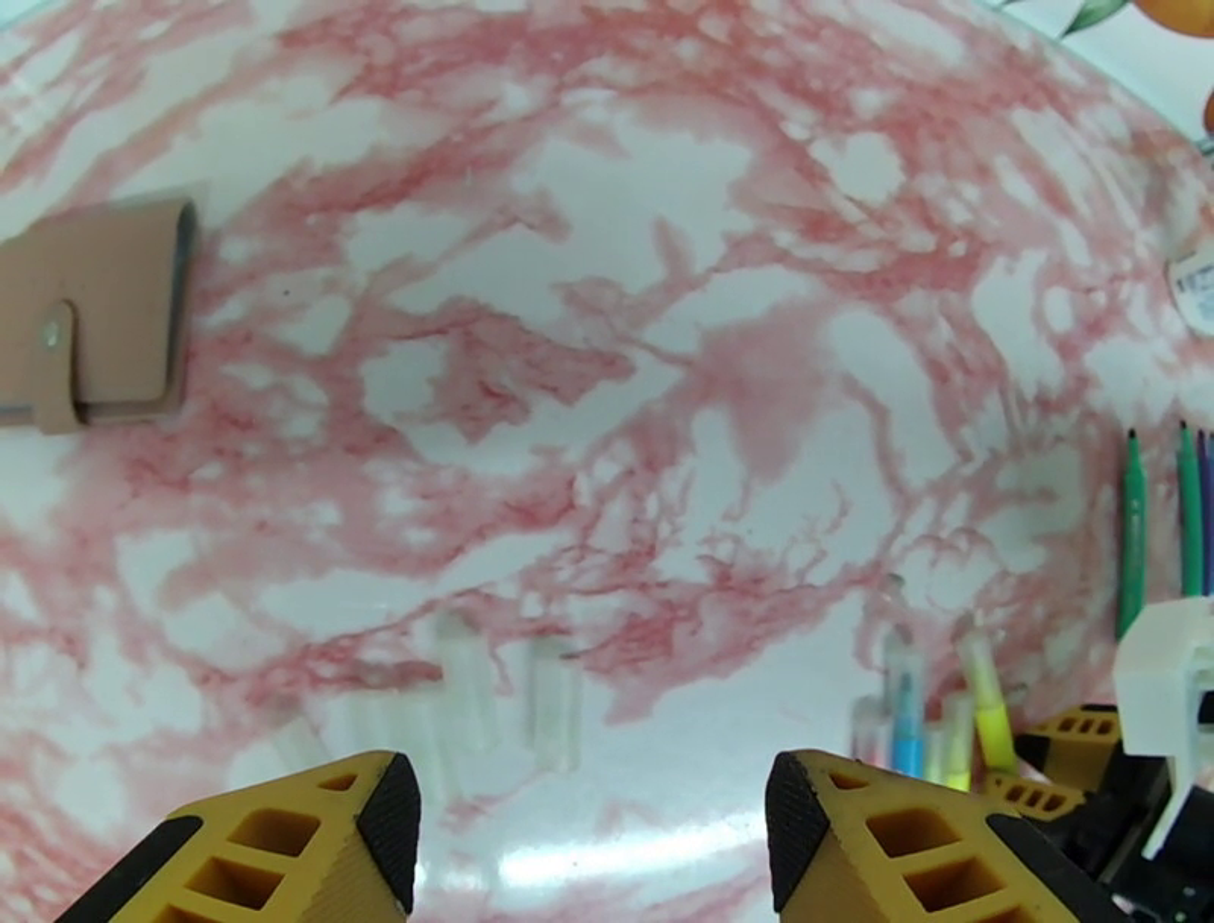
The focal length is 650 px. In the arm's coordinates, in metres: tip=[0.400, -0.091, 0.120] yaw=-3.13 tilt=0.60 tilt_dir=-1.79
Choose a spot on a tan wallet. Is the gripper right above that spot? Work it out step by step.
Tan wallet: pixel (90, 328)
Going straight down, the gripper lands at: (544, 657)
Gap right in the picture ≈ -0.165 m
Gap up in the picture ≈ 0.104 m
Picture right, in the arm's axes = (cos(yaw), sin(yaw)) = (cos(-3.13), sin(-3.13)) = (-1.000, -0.012)
Picture up, in the arm's axes = (-sin(yaw), cos(yaw)) = (0.012, -1.000)
Move = gap right × picture right + gap up × picture up = -0.165 × (-1.000, -0.012) + 0.104 × (0.012, -1.000) = (0.166, -0.102) m
Goal = tip + move = (0.400, -0.091) + (0.166, -0.102) = (0.566, -0.193) m
Distance to move = √(0.166² + (-0.102)²) = 0.195 m
Lined up (within 0.02 m)? 0.195 ≥ 0.02, so no
